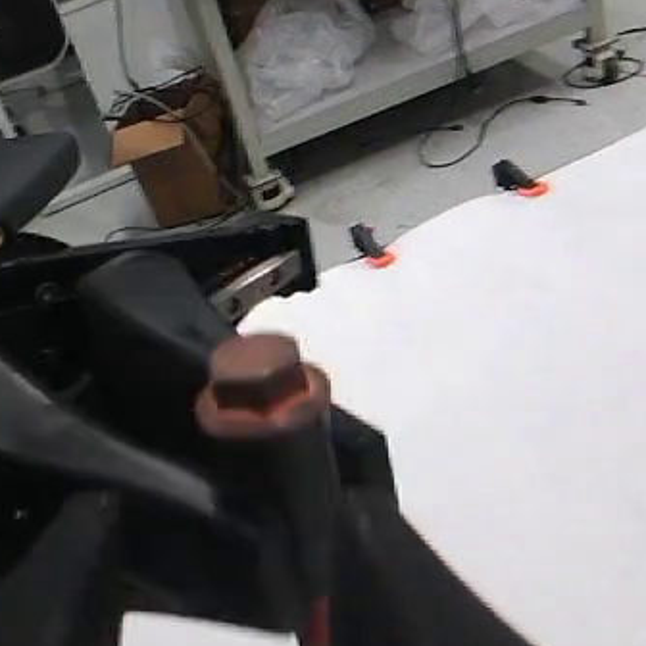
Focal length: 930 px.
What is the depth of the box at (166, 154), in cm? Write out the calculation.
Real size ≈ 34.3 cm
Opposite edges: (112, 156), (221, 152)
Size in the image = √((221 - 112)² + (156 - 152)²) = 109 px
Distance from the camera = focal length · real size / size in the image = 930 · 34.3 / 109 = 292.7 cm
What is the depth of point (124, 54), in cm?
301.0
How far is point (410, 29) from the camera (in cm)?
283.4
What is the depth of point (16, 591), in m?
0.09
